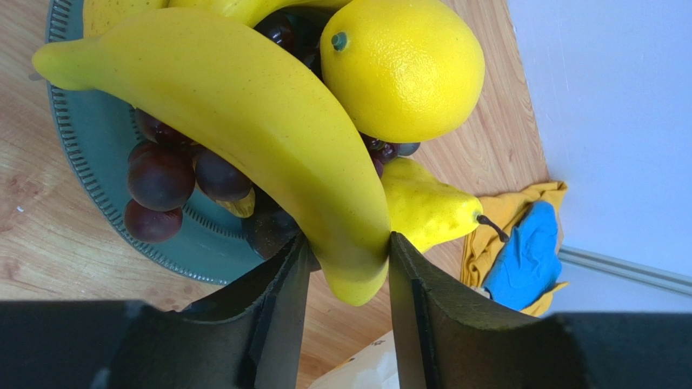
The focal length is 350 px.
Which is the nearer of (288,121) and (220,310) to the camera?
(220,310)

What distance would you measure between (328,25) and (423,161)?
0.23 meters

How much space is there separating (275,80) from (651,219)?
2.365ft

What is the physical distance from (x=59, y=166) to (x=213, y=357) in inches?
6.15

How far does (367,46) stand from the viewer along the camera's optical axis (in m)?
0.13

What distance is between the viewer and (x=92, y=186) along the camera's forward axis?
146 millimetres

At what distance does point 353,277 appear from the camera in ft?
0.46

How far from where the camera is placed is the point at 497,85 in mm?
423

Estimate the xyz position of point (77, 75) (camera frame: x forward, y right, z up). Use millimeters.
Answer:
(104, -82, 36)

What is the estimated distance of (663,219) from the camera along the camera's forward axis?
569mm

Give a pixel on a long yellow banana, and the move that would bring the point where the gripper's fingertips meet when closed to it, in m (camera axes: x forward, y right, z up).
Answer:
(259, 122), offset (-0.058, -0.023, 0.039)

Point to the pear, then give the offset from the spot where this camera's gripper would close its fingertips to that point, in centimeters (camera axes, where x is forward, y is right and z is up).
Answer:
(422, 210), offset (5.8, 4.3, 1.1)

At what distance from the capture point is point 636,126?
17.71 inches

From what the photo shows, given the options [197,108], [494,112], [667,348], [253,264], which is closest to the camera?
[667,348]

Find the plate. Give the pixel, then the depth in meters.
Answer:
[89,154], 0.144 meters

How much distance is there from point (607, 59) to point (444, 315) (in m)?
0.47

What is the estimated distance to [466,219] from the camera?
20.2 cm

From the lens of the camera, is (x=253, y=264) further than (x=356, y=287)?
Yes

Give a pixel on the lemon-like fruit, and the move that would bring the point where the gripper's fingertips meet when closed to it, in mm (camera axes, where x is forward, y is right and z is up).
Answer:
[403, 69], offset (-17, 20, 67)

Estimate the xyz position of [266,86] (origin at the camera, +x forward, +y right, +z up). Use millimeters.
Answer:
(90, -22, 29)

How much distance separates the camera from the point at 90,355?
0.03 m
